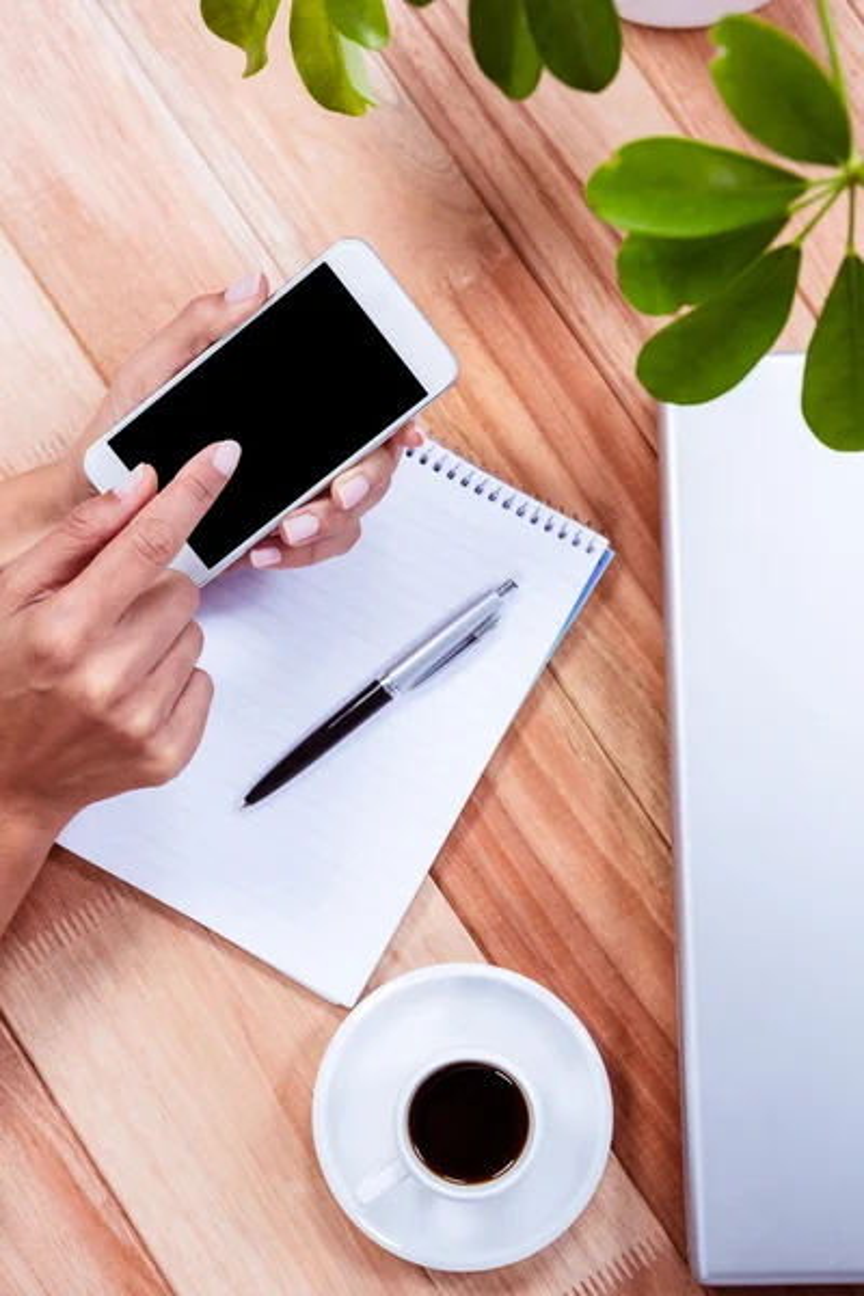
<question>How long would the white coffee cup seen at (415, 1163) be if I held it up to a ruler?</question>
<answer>3.1 in</answer>
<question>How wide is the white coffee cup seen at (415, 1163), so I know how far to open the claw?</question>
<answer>2.2 in</answer>
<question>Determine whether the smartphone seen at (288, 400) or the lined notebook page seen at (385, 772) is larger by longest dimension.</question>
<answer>the lined notebook page</answer>
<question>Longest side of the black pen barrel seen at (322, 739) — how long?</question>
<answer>2.8 in</answer>
